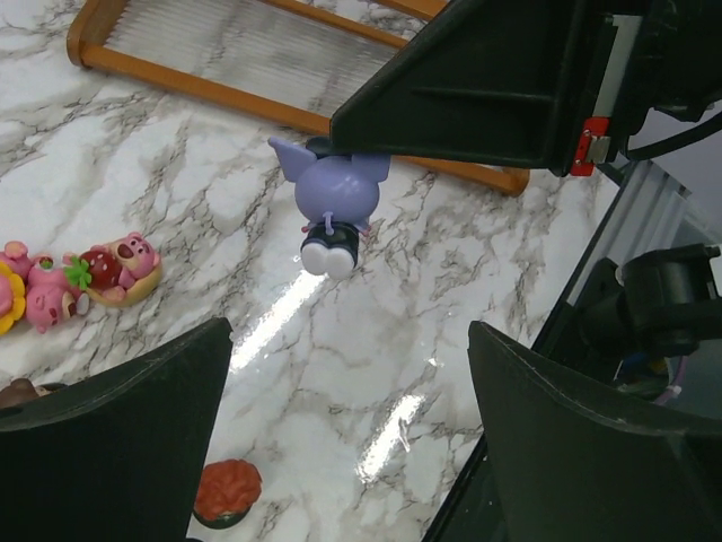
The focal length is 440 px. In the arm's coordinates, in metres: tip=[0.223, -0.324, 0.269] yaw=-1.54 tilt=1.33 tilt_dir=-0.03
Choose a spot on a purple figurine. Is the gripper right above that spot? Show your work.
Purple figurine: at (336, 185)
Going straight down, the gripper lands at: (277, 424)
Offset right in the picture: about -0.004 m
Offset up in the picture: about 0.061 m
Picture right, in the arm's axes = (cos(yaw), sin(yaw)) = (cos(-1.54), sin(-1.54)) = (0.031, -1.000)
Picture up, in the arm's axes = (-sin(yaw), cos(yaw)) = (1.000, 0.031)
Move = offset right * picture right + offset up * picture up = -0.004 * (0.031, -1.000) + 0.061 * (1.000, 0.031) = (0.061, 0.006) m
New position = tip + move = (0.223, -0.324) + (0.061, 0.006) = (0.284, -0.318) m
Length of the move = sqrt(0.061^2 + 0.006^2) = 0.061 m
Lined up (within 0.02 m)? 0.061 >= 0.02, so no
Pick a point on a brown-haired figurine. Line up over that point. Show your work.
Brown-haired figurine: at (229, 490)
Going straight down, the gripper lands at: (277, 424)
Offset right in the picture: about -0.033 m
Offset up in the picture: about -0.051 m
Picture right, in the arm's axes = (cos(yaw), sin(yaw)) = (cos(-1.54), sin(-1.54)) = (0.031, -1.000)
Picture up, in the arm's axes = (-sin(yaw), cos(yaw)) = (1.000, 0.031)
Move = offset right * picture right + offset up * picture up = -0.033 * (0.031, -1.000) + (-0.051) * (1.000, 0.031) = (-0.052, 0.031) m
New position = tip + move = (0.223, -0.324) + (-0.052, 0.031) = (0.171, -0.293) m
Length of the move = sqrt((-0.052)^2 + 0.031^2) = 0.061 m
Already lined up (within 0.02 m)? 0.061 >= 0.02, so no
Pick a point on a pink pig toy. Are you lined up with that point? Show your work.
Pink pig toy: at (53, 302)
Going straight down, the gripper lands at: (277, 424)
Offset right in the picture: about -0.175 m
Offset up in the picture: about 0.074 m
Picture right, in the arm's axes = (cos(yaw), sin(yaw)) = (cos(-1.54), sin(-1.54)) = (0.031, -1.000)
Picture up, in the arm's axes = (-sin(yaw), cos(yaw)) = (1.000, 0.031)
Move = offset right * picture right + offset up * picture up = -0.175 * (0.031, -1.000) + 0.074 * (1.000, 0.031) = (0.069, 0.177) m
New position = tip + move = (0.223, -0.324) + (0.069, 0.177) = (0.292, -0.147) m
Length of the move = sqrt(0.069^2 + 0.177^2) = 0.190 m
Lined up (within 0.02 m)? 0.190 >= 0.02, so no
